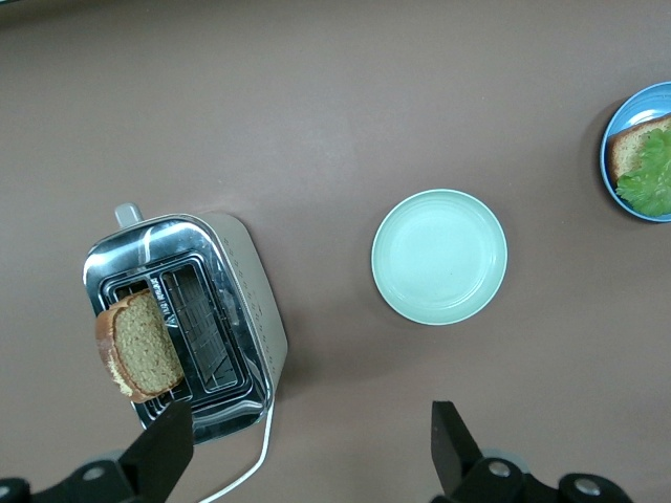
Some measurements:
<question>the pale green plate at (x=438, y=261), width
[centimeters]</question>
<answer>The pale green plate at (x=438, y=261): about 19.9 centimeters.</answer>
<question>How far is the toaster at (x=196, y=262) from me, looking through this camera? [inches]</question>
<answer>It's roughly 16.6 inches from the lens.</answer>
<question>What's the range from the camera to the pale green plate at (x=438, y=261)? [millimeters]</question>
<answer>Approximately 605 millimeters.</answer>
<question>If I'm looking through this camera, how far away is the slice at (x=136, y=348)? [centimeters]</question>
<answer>40.3 centimeters.</answer>
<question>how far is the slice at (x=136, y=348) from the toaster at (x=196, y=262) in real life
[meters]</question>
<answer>roughly 0.103 meters</answer>
